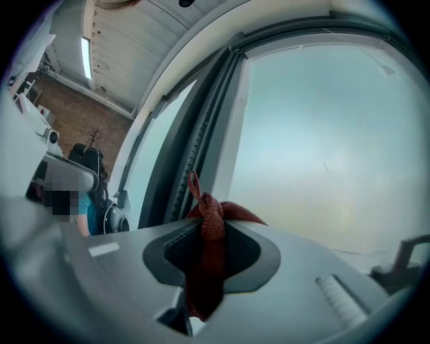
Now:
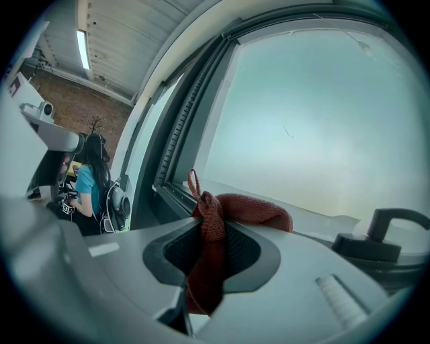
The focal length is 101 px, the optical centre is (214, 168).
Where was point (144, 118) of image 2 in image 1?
[144, 132]
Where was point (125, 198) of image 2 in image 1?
[124, 219]
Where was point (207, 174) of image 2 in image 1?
hidden
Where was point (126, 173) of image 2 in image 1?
[125, 188]
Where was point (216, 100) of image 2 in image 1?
[232, 117]
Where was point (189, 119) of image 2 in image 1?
[205, 141]
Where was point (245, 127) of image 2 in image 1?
[278, 154]
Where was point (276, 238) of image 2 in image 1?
on the gripper
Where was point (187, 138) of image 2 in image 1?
[203, 166]
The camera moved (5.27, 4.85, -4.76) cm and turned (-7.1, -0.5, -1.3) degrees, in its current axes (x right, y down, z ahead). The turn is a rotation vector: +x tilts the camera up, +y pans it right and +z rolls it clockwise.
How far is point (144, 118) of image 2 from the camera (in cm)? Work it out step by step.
Same point in image 1: (144, 132)
Lens distortion: too large to triangulate
Estimated depth ~ 151.8 cm
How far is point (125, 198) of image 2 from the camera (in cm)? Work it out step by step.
Same point in image 1: (124, 219)
Lens distortion: too large to triangulate
Estimated depth ~ 66.3 cm
